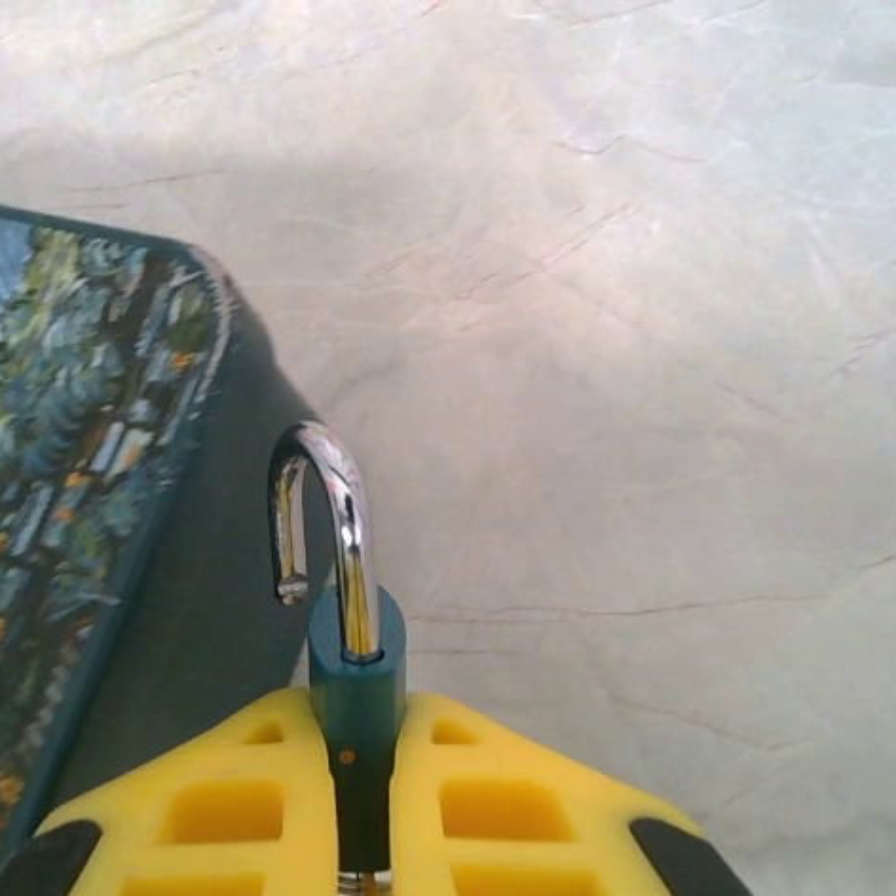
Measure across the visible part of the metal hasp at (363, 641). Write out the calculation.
Real span ≈ 1.1 cm
Opposite edges: (310, 654), (404, 632)
Span in pixels = sqrt((404 - 310)^2 + (654 - 632)^2) = 97 px
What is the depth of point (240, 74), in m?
0.206
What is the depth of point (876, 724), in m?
0.124
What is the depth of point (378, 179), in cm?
18.4
